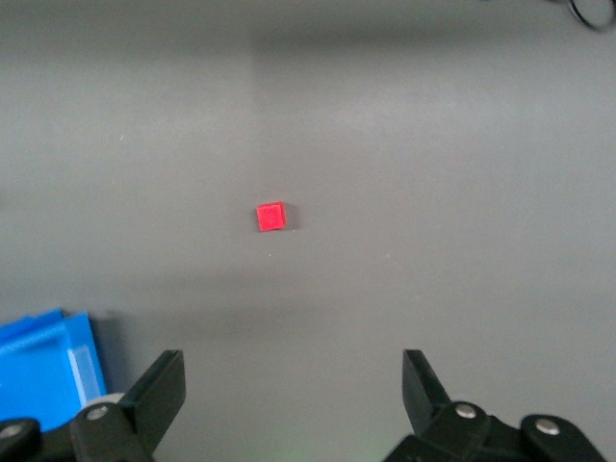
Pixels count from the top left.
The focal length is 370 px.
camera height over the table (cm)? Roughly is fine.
around 58 cm
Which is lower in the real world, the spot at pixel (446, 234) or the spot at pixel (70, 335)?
the spot at pixel (446, 234)
